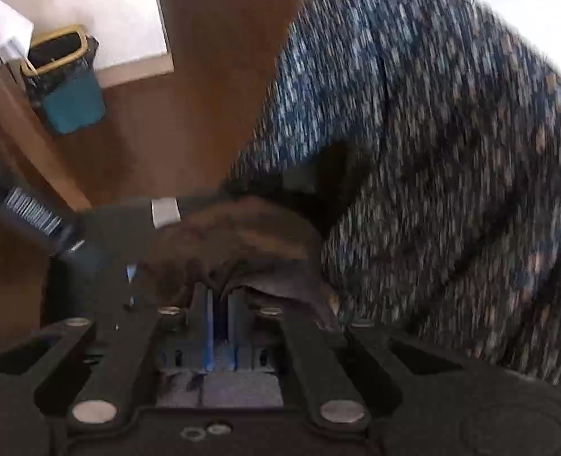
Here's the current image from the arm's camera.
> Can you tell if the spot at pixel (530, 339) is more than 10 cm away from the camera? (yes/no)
Yes
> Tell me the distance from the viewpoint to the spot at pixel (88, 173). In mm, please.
Roughly 1149 mm
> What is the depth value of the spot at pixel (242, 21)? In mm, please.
Roughly 1643 mm
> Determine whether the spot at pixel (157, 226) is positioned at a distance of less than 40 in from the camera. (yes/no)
Yes
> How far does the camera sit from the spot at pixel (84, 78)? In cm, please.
Roughly 108.3 cm
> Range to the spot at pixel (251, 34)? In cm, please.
Roughly 157.6 cm
